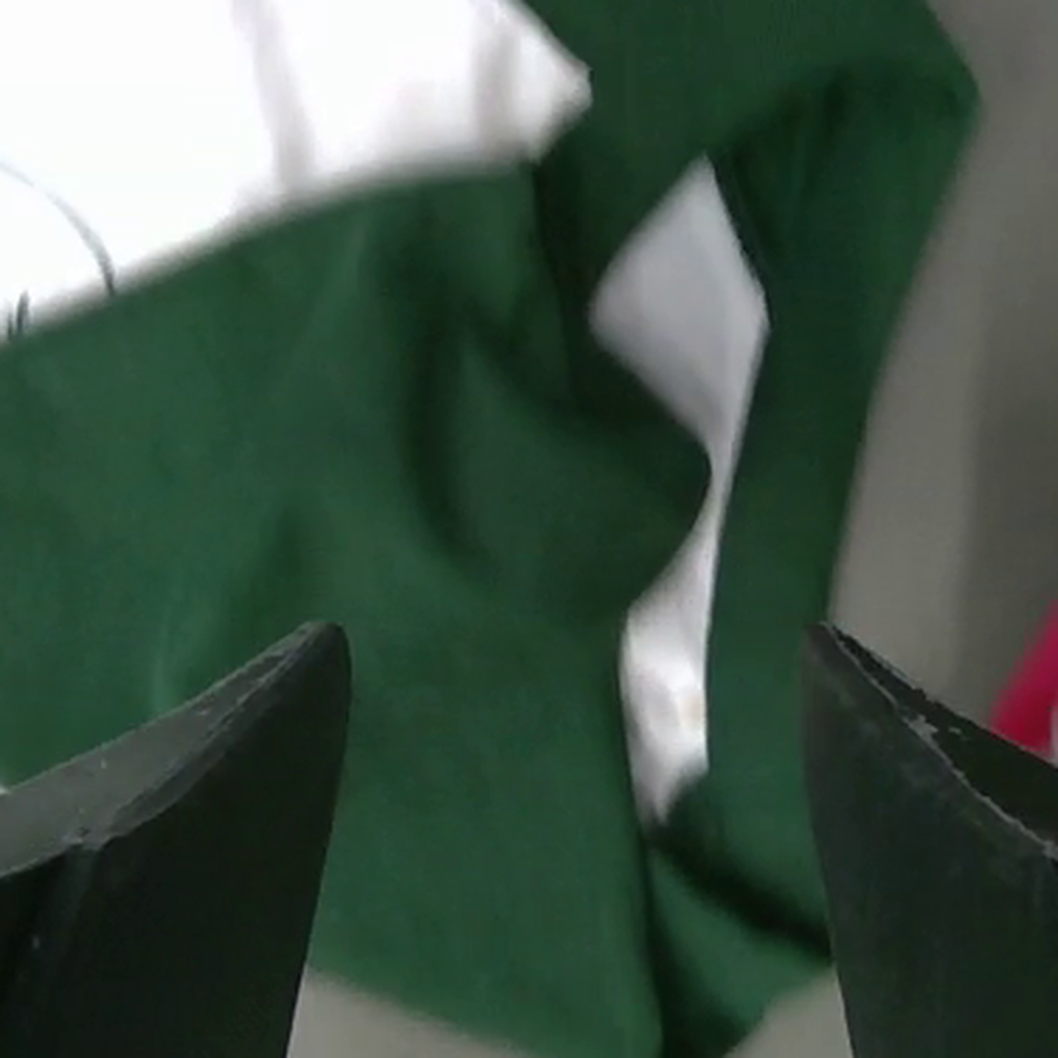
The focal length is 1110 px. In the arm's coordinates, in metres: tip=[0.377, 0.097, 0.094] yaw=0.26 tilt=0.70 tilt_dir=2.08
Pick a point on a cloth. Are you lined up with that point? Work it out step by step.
Cloth: pixel (474, 170)
Spot straight below the gripper: (661, 520)
Offset right in the picture ≈ -0.038 m
Offset up in the picture ≈ 0.069 m
Picture right, in the arm's axes = (cos(yaw), sin(yaw)) = (cos(0.26), sin(0.26)) = (0.966, 0.257)
Picture up, in the arm's axes = (-sin(yaw), cos(yaw)) = (-0.257, 0.966)
Move = offset right × picture right + offset up × picture up = -0.038 × (0.966, 0.257) + 0.069 × (-0.257, 0.966) = (-0.054, 0.057) m
Goal = tip + move = (0.377, 0.097) + (-0.054, 0.057) = (0.323, 0.154) m
Distance to move = √((-0.054)² + 0.057²) = 0.079 m
Lined up (within 0.02 m)? 0.079 ≥ 0.02, so no
